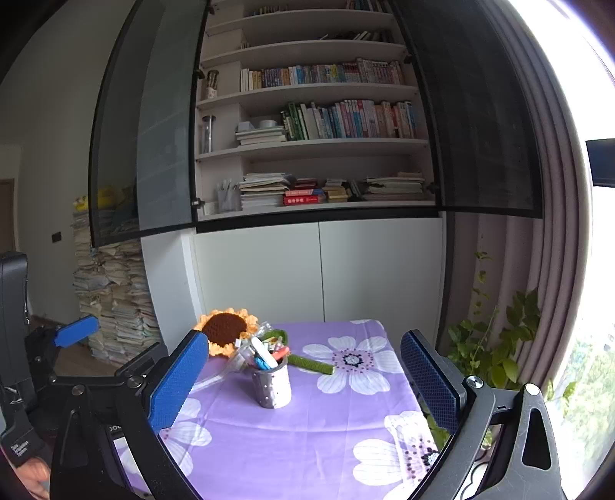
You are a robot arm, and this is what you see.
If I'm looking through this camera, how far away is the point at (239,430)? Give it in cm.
33.0
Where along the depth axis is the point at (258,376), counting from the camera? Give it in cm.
37.3
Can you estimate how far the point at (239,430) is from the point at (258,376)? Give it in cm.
11.3
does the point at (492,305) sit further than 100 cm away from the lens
nope
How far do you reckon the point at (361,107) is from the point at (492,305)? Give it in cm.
98.7
